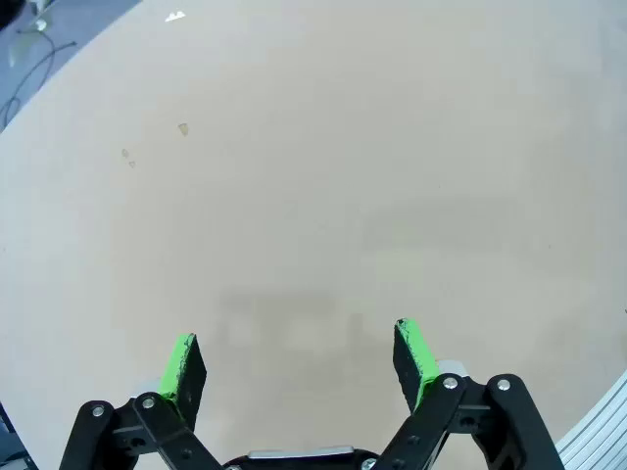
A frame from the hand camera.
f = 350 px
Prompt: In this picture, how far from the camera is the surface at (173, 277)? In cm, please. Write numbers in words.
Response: Twenty-six centimetres.

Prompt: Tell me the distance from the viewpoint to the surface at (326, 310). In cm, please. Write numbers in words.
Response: Twenty-five centimetres.

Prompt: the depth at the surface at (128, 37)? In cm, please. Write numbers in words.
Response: Twenty-eight centimetres.

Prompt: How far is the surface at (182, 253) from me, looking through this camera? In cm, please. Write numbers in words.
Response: Twenty-six centimetres.

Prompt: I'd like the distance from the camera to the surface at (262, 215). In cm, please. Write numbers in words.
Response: Twenty-six centimetres.

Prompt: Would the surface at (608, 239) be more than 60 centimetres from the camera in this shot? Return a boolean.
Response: False

